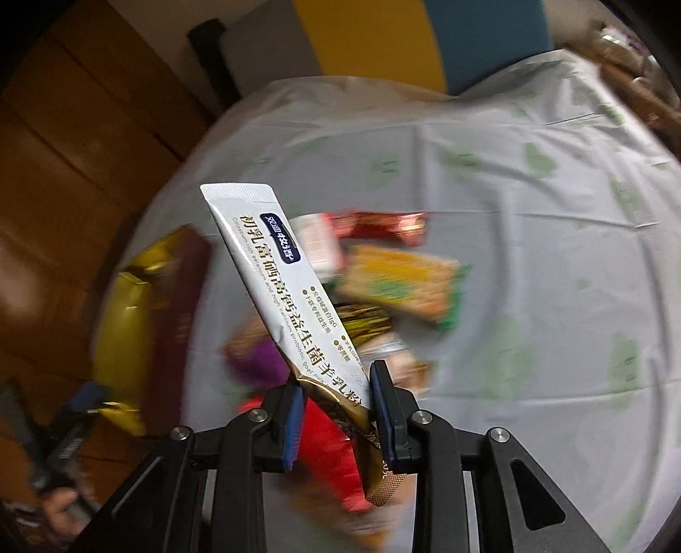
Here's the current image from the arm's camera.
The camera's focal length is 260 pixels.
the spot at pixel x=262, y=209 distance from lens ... 106 millimetres.
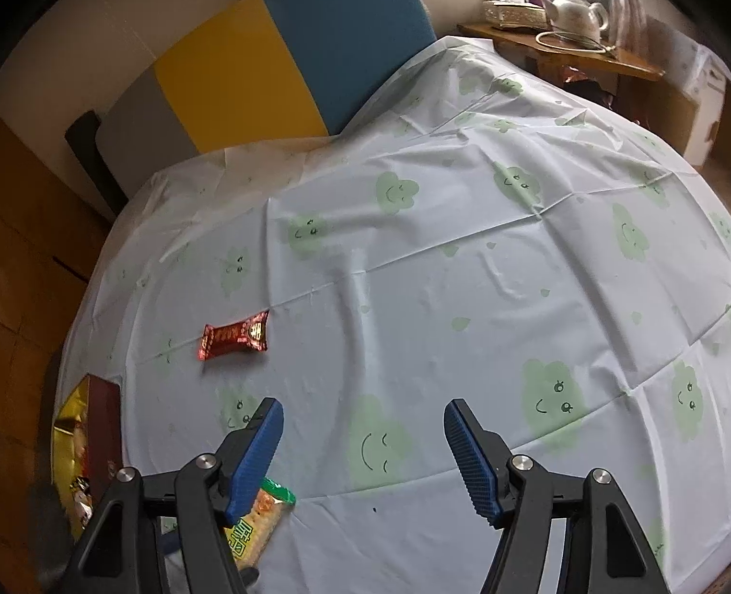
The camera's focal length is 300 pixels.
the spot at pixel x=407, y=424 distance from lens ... 181 millimetres.
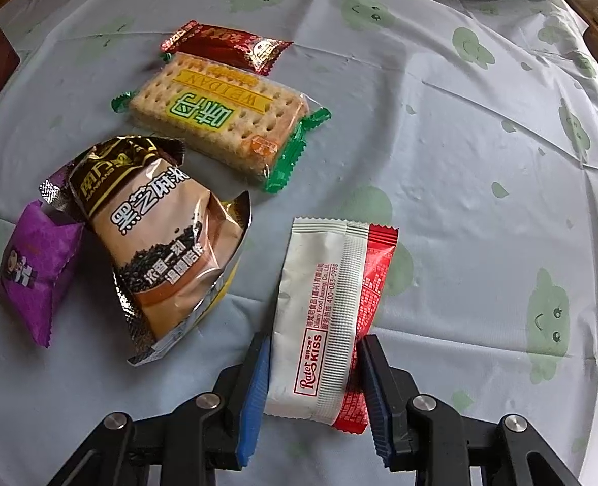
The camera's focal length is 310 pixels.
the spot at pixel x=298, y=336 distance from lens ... 112 millimetres.
